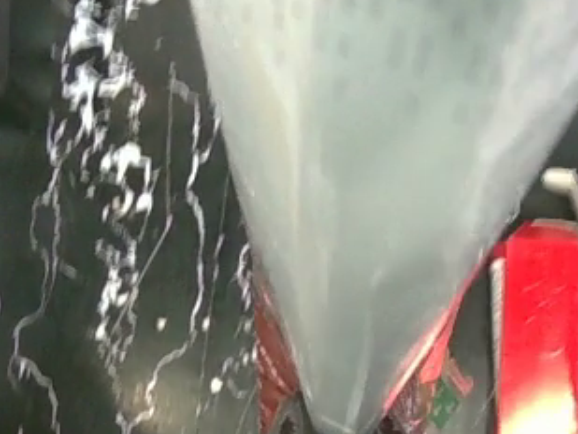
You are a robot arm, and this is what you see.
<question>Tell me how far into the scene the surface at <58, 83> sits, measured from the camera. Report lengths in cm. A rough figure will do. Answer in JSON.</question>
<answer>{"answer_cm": 48}</answer>
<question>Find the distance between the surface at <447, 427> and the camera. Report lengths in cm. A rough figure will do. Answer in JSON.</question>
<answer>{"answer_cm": 40}</answer>
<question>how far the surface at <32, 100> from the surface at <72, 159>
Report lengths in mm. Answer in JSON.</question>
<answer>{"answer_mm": 46}</answer>
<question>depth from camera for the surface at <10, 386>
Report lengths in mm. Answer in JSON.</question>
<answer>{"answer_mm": 442}</answer>
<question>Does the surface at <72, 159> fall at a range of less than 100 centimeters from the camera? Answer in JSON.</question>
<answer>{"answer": true}</answer>
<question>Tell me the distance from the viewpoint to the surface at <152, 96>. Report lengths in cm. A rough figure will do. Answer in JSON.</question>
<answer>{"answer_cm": 47}</answer>
